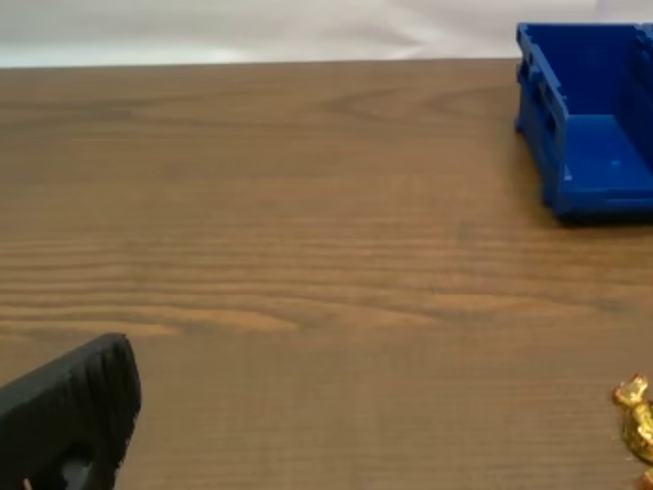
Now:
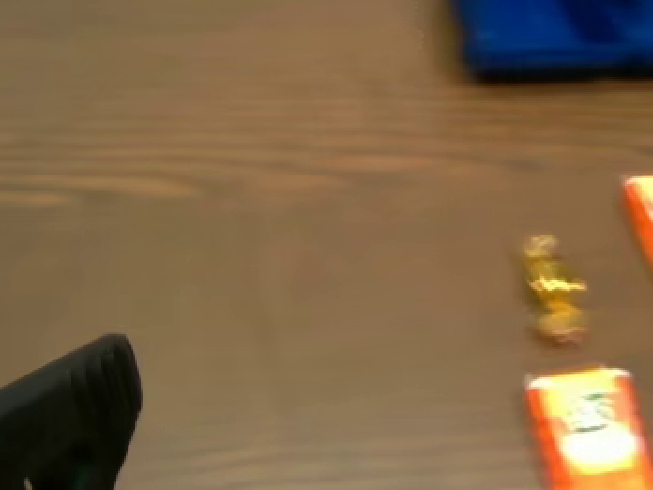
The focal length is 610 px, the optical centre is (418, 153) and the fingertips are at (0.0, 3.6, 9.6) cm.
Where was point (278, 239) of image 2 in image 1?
[370, 376]
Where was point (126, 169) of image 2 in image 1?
[228, 303]
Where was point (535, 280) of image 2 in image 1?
[636, 428]
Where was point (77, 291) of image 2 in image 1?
[178, 422]
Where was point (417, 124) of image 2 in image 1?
[502, 264]
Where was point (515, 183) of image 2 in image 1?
[605, 324]
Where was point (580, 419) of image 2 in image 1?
out of view
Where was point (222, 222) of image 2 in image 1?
[316, 357]
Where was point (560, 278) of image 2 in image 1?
out of view
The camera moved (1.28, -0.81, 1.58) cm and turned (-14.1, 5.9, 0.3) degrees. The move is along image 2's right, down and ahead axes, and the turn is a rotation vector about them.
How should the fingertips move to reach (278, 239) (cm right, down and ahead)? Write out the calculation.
In image 1: (370, 376)
Lens distortion: small
Corrected for the turn = (370, 376) rotated by (14.1, -5.9, -0.3) degrees = (311, 219)
Disparity in x = 311 - 278 = 33 px
Pixels from centre = 311 - 418 = -107 px
Depth = (focal length · move right - pixels from centre · move ahead) / disparity = (610 · 1.28 - (-107) · 1.58) / 33 = (780.8 - (-169.06)) / 33 = 949.86 / 33 = 28.8 cm
Right of the camera = (x - centre x) · depth / focal length = (278 - 418) · 28.8 / 610 = -6.6 cm
Down from the camera = (y - centre y) · depth / focal length = (239 - 153) · 28.8 / 610 = 4.1 cm
From the fingertips = (right, down, depth) - fingertips = (-6.6, 4.1, 28.8) - (0.0, 3.6, 9.6) = (-6.6, 0.5, 19.2) cm
Would closing now pinch that exact spot? no
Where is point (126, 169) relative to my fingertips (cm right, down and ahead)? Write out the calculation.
In image 1: (228, 303)
Lens distortion: small
Corrected for the turn = (228, 303) rotated by (14.1, -5.9, -0.3) degrees = (164, 154)
Disparity in x = 164 - 126 = 38 px
Pixels from centre = 164 - 418 = -254 px
Depth = (focal length · move right - pixels from centre · move ahead) / disparity = (610 · 1.28 - (-254) · 1.58) / 38 = (780.8 - (-401.32)) / 38 = 1182.12 / 38 = 31.1 cm
Right of the camera = (x - centre x) · depth / focal length = (126 - 418) · 31.1 / 610 = -14.9 cm
Down from the camera = (y - centre y) · depth / focal length = (169 - 153) · 31.1 / 610 = 0.8 cm
From the fingertips = (right, down, depth) - fingertips = (-14.9, 0.8, 31.1) - (0.0, 3.6, 9.6) = (-14.9, -2.8, 21.5) cm
Would closing now pinch that exact spot? no
